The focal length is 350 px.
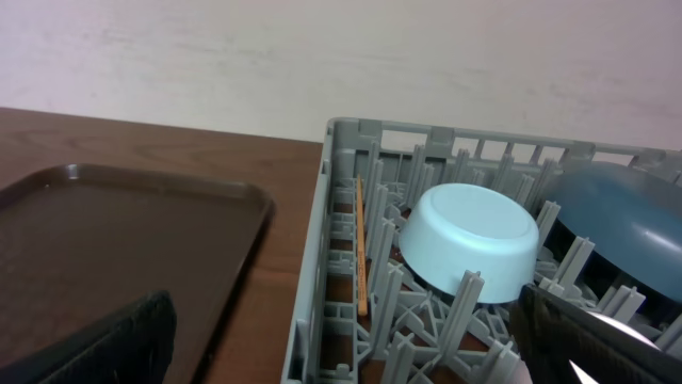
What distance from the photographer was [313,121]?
1.971 ft

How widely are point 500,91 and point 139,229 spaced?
1.797 ft

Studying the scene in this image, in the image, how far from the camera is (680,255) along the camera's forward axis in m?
0.252

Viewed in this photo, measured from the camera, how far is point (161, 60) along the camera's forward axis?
570 mm

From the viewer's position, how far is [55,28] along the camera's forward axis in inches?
21.96

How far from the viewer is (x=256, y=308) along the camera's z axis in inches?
11.68

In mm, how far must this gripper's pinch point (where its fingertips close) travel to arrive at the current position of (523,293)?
49

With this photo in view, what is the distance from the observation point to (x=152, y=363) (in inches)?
3.45

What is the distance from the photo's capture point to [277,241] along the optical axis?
375 mm

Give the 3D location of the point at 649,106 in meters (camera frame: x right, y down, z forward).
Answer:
(0.497, -0.134, 0.547)

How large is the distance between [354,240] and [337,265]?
0.132ft

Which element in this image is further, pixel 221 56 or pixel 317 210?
pixel 221 56

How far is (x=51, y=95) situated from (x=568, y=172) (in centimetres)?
80.8

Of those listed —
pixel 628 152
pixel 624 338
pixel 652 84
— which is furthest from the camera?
pixel 652 84

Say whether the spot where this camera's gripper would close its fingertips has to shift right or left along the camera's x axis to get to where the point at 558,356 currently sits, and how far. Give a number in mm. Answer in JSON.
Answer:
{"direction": "right", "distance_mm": 49}

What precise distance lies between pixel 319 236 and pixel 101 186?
355mm

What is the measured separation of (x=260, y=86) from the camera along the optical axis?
57.9 cm

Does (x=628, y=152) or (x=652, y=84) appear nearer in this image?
(x=628, y=152)

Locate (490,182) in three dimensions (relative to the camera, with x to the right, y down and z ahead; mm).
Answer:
(207, -10, 467)

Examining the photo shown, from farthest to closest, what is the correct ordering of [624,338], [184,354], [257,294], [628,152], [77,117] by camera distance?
[77,117], [628,152], [257,294], [184,354], [624,338]

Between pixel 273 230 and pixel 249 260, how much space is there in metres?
0.053

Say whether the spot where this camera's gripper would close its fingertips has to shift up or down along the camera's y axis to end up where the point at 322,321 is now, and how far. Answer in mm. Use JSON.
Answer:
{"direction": "down", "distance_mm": 66}

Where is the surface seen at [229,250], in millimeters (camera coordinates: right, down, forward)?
(-111, 61, 355)

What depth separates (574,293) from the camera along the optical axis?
1.052ft

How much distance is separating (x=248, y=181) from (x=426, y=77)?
1.060 ft

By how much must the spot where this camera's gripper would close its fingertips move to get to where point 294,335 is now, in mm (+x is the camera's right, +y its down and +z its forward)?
(-20, 34, 70)
